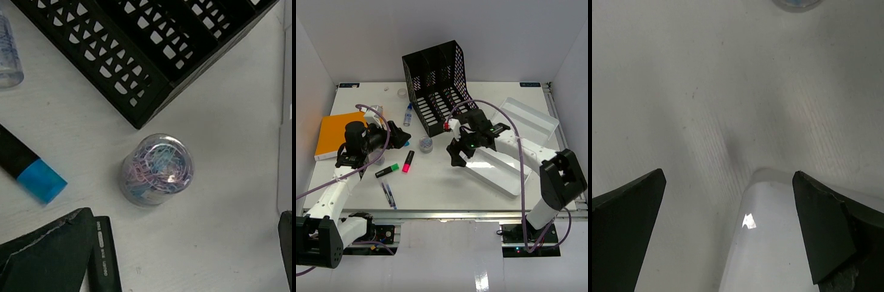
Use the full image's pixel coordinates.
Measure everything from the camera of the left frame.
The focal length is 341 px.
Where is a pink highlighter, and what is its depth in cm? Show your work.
Pixel: (106, 284)
Edge pixels: (88, 280), (119, 276)
Span in pixels = √((119 - 88)² + (280 - 276)²) = 31 px
Real span ≈ 2.6 cm
Distance from the camera = focal length × real span / span in pixels = 341 × 2.6 / 31 = 28.6 cm
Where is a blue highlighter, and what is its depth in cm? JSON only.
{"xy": [9, 152], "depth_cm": 27.9}
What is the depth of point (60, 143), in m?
0.32
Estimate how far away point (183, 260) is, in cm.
34.4
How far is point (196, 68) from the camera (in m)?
0.31
